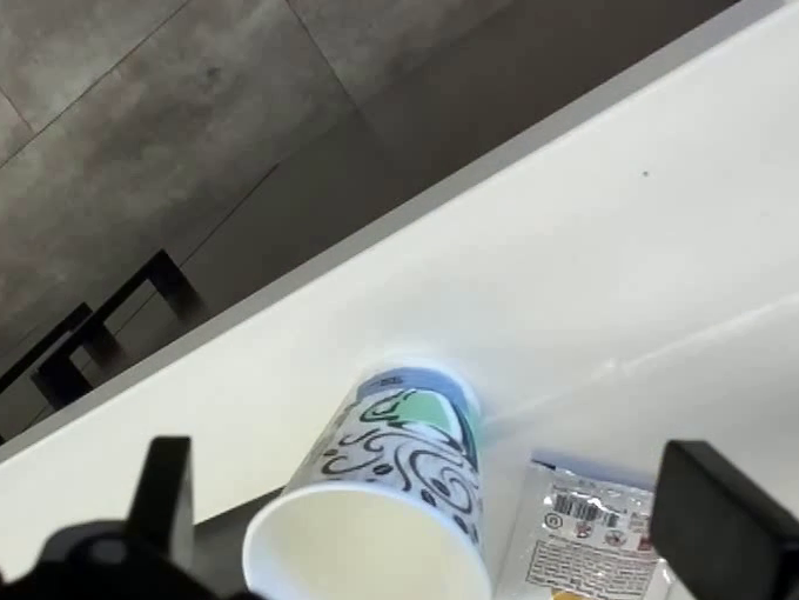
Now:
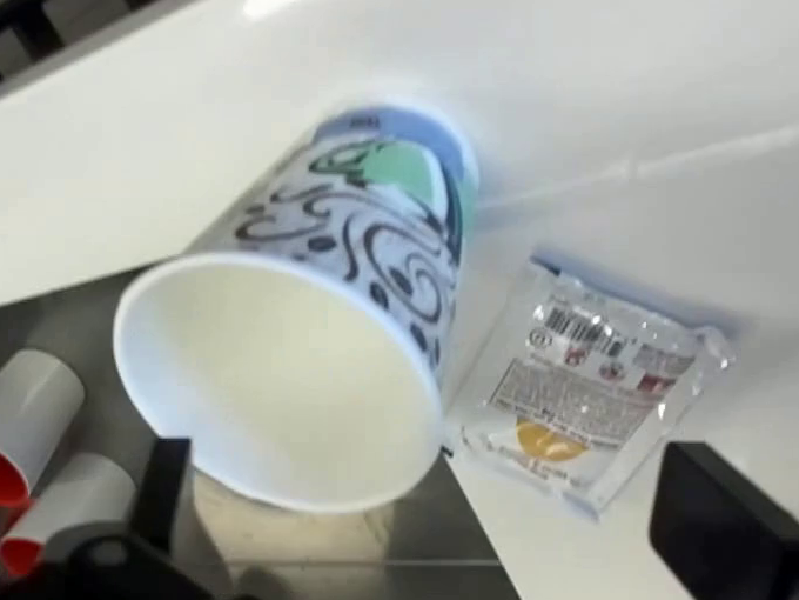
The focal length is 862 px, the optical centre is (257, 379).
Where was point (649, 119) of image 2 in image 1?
[590, 351]
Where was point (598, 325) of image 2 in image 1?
[594, 503]
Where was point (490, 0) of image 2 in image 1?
[462, 291]
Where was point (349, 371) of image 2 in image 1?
[416, 557]
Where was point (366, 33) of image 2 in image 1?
[379, 322]
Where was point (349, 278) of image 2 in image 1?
[406, 489]
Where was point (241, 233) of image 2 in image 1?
[325, 470]
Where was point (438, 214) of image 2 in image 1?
[456, 438]
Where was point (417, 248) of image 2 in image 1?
[447, 463]
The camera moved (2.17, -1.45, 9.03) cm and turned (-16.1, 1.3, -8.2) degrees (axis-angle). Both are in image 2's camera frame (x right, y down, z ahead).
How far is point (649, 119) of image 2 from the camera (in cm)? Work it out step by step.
Match in image 1: (590, 351)
Lens distortion: small
Without the rotation = (590, 351) rotated by (16.1, -1.3, 8.2) degrees = (599, 151)
Disparity in x = 599 - 649 = -50 px
Pixels from centre = 599 - 257 = 342 px
Depth = (focal length * move right - pixels from centre * move ahead) / disparity = (862 * 2.17 - 342 * 9.03) / (-50) = (1870.54 - 3088.26) / (-50) = -1217.72 / (-50) = 24.4 cm
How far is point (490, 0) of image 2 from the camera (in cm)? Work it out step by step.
Match in image 1: (462, 291)
Lens distortion: small
Without the rotation = (462, 291) rotated by (16.1, -1.3, 8.2) degrees = (483, 66)
Disparity in y = 66 - 0 = 66 px
Pixels from centre = 66 - 379 = -313 px
Depth = (focal length * move down - pixels from centre * move ahead) / disparity = (862 * (-1.45) - (-313) * 9.03) / 66 = (-1249.9 - (-2826.39)) / 66 = 1576.49 / 66 = 23.9 cm
